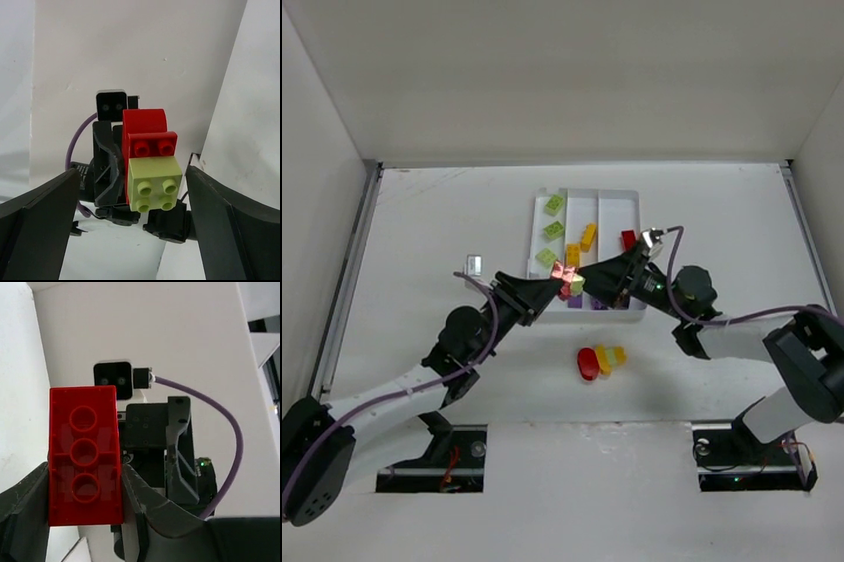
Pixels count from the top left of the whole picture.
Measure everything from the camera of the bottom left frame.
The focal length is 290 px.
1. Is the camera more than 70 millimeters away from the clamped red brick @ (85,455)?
yep
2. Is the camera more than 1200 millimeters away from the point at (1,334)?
nope
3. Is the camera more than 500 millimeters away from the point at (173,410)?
nope
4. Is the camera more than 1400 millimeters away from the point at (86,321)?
nope
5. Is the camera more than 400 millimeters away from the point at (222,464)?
yep
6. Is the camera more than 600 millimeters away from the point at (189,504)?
nope
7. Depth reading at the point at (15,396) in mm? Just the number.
544
